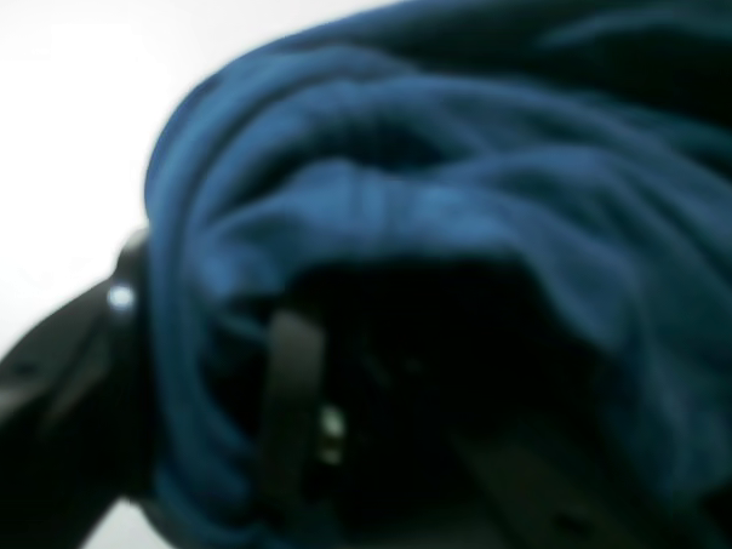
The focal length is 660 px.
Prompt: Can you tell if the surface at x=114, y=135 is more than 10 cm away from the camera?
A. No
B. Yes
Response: B.

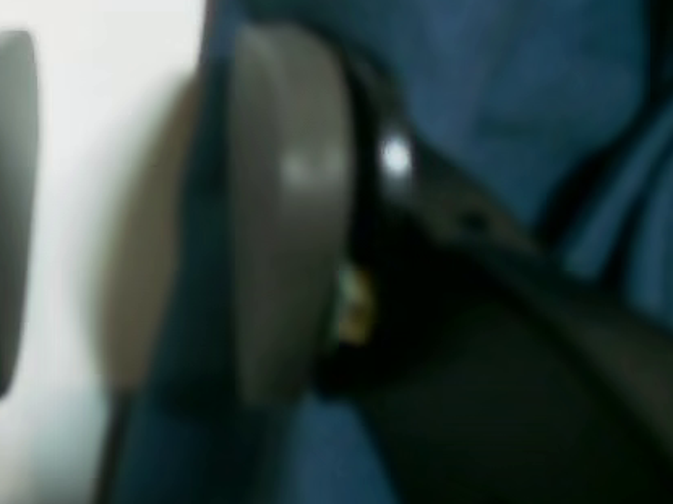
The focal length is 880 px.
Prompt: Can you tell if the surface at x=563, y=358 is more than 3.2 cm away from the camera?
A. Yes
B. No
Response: A.

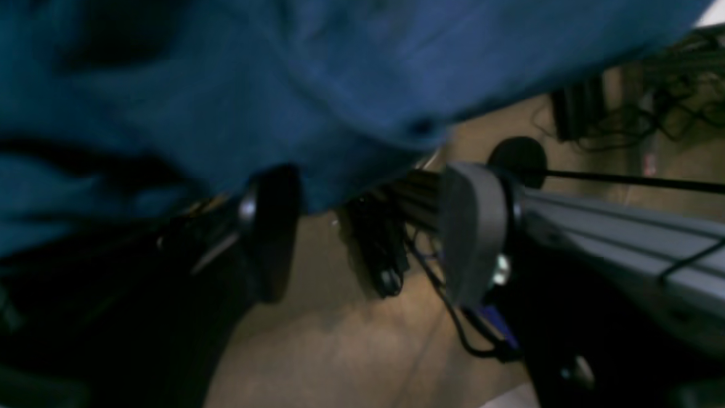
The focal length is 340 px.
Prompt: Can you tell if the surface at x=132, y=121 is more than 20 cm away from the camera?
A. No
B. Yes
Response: A.

